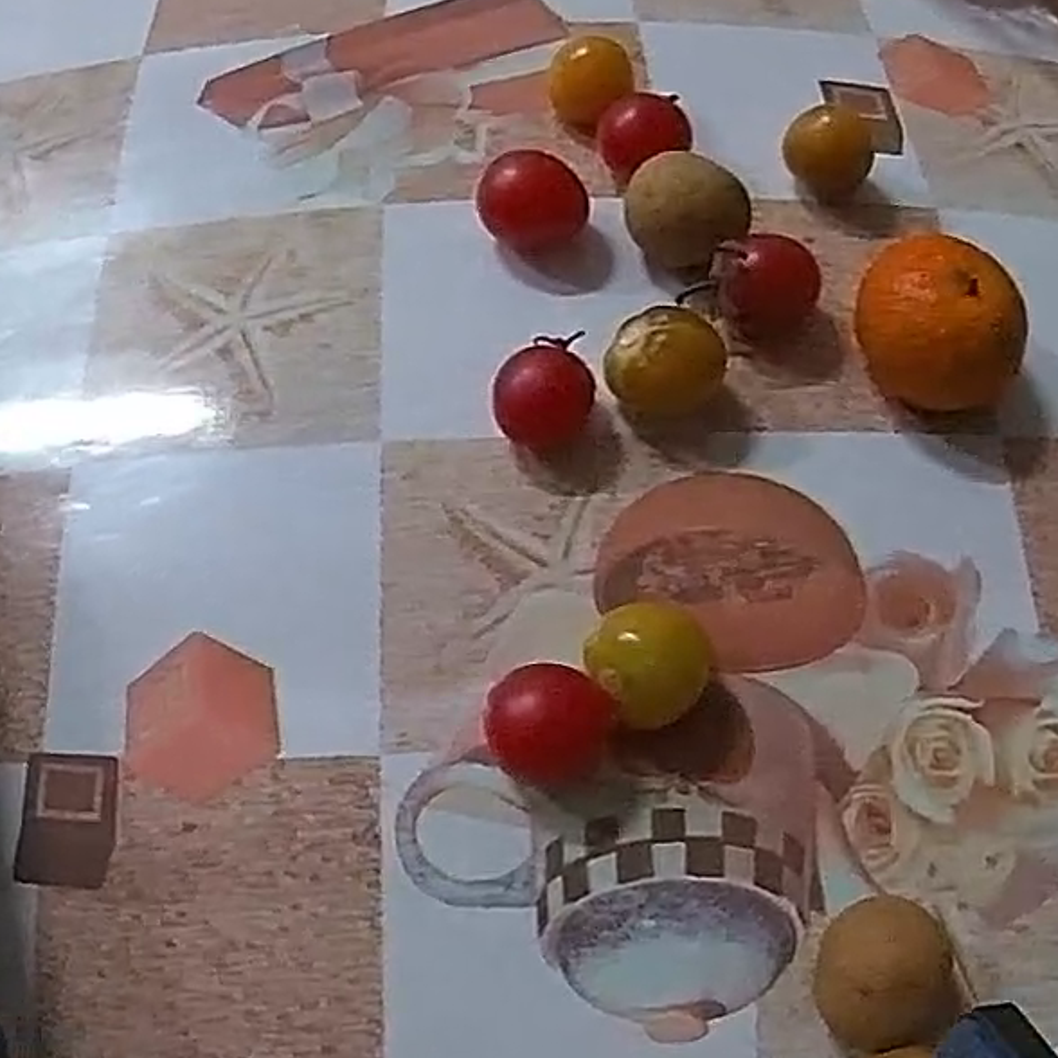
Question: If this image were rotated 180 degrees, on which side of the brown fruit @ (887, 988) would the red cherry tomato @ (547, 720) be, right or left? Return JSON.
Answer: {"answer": "right"}

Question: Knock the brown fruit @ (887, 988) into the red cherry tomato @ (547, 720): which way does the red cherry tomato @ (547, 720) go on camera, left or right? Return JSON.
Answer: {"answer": "left"}

